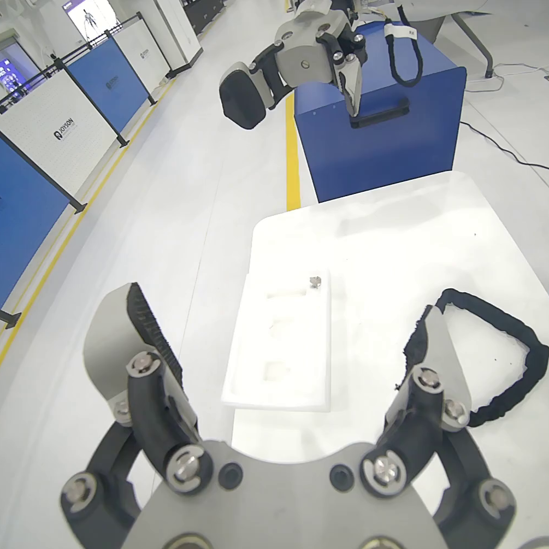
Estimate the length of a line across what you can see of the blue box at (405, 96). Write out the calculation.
True size ≈ 41.0 cm
Edges: (296, 124), (465, 82)
Size in the image = √((465 - 296)² + (124 - 82)²) = 174 px
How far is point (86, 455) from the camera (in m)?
1.235
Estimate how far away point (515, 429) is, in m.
0.358
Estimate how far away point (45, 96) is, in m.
2.531
